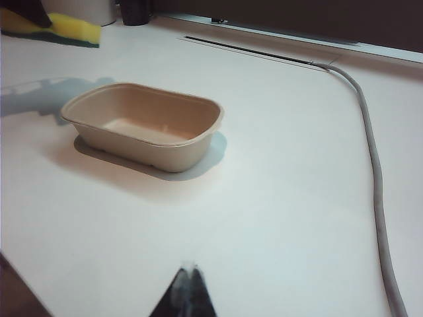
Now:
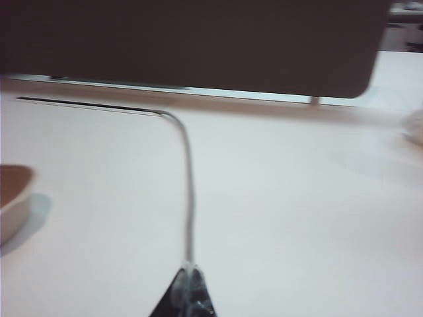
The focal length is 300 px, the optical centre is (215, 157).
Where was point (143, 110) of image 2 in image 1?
[308, 63]
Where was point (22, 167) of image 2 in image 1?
[210, 102]
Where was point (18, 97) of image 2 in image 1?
[185, 36]
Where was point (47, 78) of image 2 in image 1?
[210, 21]
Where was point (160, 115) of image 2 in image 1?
[327, 70]
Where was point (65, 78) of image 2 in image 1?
[226, 22]
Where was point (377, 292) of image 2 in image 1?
out of view
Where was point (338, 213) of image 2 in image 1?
out of view
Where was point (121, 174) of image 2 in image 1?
[290, 126]
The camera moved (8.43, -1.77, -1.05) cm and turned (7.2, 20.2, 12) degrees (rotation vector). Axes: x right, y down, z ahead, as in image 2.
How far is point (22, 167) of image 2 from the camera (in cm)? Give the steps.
In image 1: (210, 102)
Lens distortion: small
With the camera's turn undone = (210, 102) rotated by (-7.2, -20.2, -12) degrees = (92, 152)
Disparity in x = 92 − 22 = 70 px
Pixels from centre = 92 − 215 = -123 px
Depth = (focal length × move right − pixels from centre × move ahead) / disparity = (300 × 8.43 − (-123) × (-1.05)) / 70 = (2529 − 129.15) / 70 = 2399.85 / 70 = 34.3 cm
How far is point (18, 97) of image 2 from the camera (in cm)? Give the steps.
In image 1: (185, 36)
Lens distortion: small
With the camera's turn undone = (185, 36) rotated by (-7.2, -20.2, -12) degrees = (50, 88)
Disparity in x = 50 − 18 = 32 px
Pixels from centre = 50 − 215 = -165 px
Depth = (focal length × move right − pixels from centre × move ahead) / disparity = (300 × 8.43 − (-165) × (-1.05)) / 32 = (2529 − 173.25) / 32 = 2355.75 / 32 = 73.6 cm
